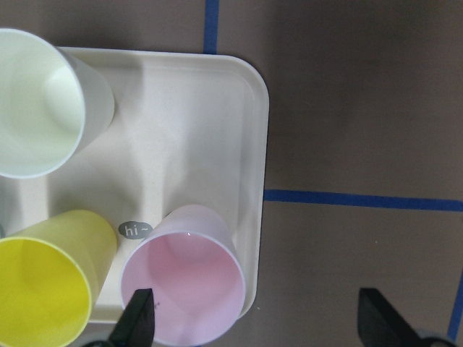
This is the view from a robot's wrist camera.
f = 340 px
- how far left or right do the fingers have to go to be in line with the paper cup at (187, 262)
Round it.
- left 5 centimeters
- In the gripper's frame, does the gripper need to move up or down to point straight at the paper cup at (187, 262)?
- down
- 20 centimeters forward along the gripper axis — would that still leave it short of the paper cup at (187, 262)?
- no
